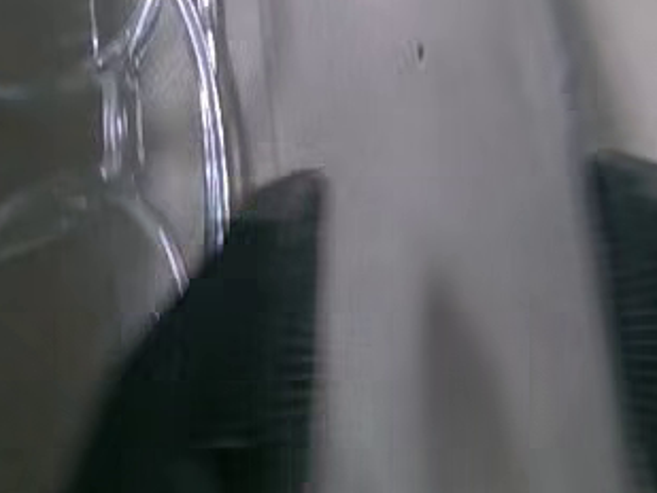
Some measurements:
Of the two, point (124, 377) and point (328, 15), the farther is point (328, 15).
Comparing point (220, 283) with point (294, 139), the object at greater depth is point (294, 139).
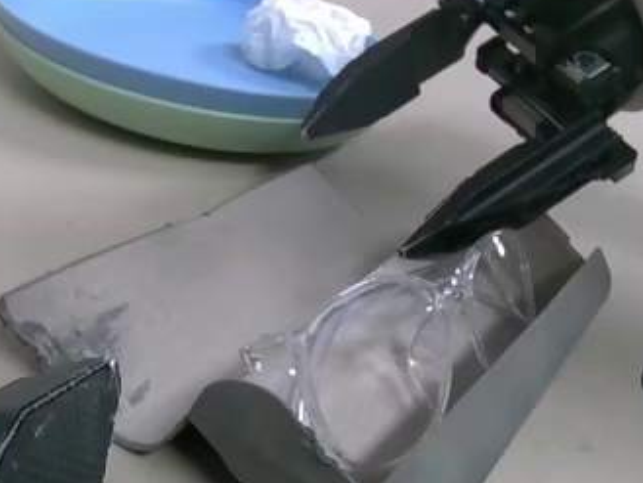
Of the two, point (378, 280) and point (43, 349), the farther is point (378, 280).
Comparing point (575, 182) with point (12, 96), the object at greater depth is point (12, 96).
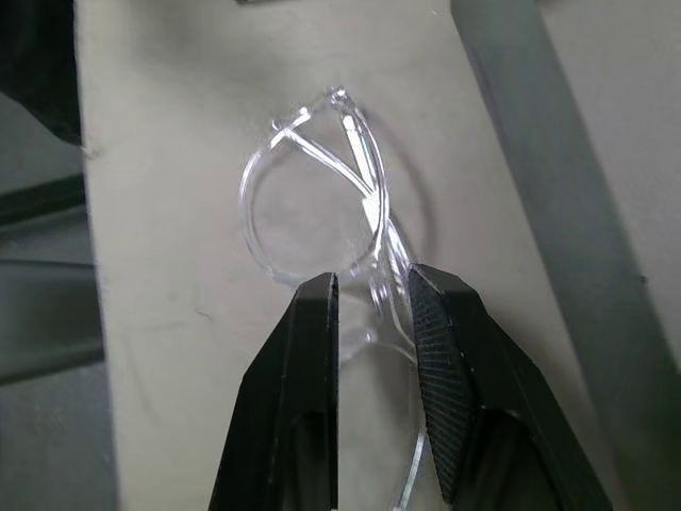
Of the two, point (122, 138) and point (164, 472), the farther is point (122, 138).
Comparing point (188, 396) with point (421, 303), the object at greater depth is point (188, 396).
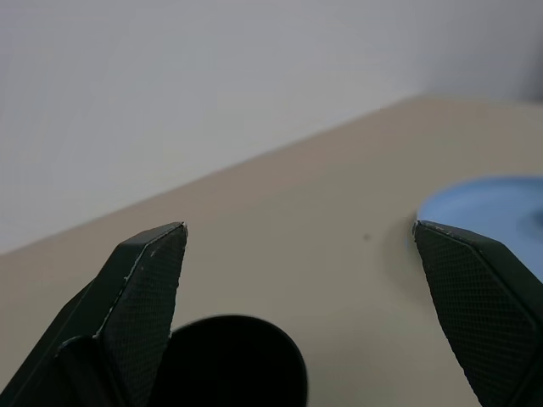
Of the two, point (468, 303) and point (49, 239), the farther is point (49, 239).
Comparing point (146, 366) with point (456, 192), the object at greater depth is point (456, 192).
